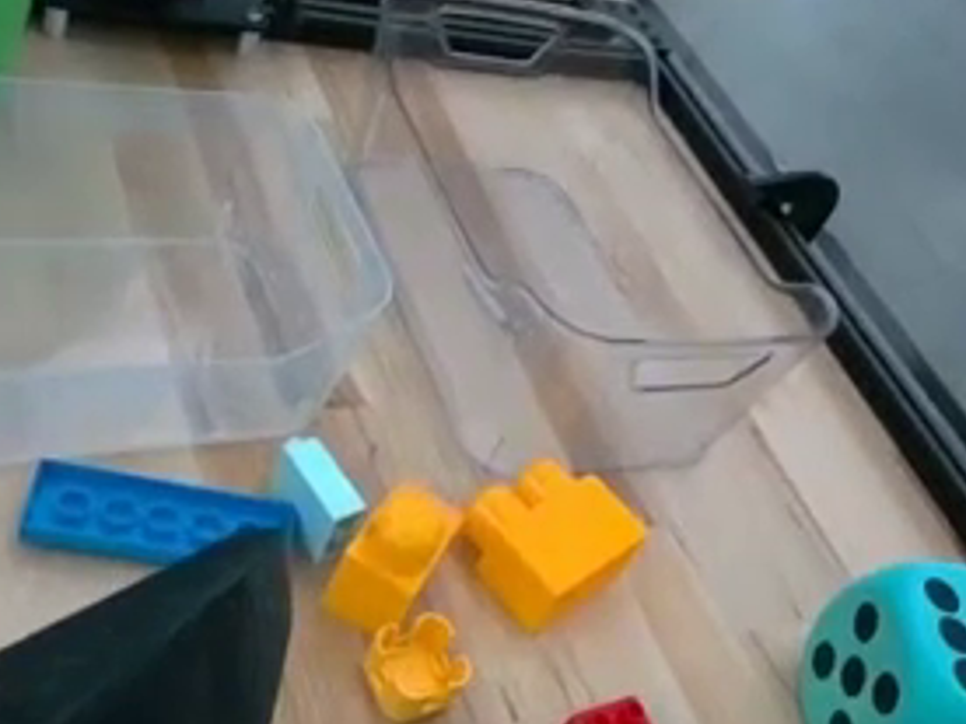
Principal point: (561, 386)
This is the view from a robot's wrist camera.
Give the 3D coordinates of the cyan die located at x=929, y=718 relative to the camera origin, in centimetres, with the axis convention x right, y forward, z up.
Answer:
14.5, 44.5, -13.0
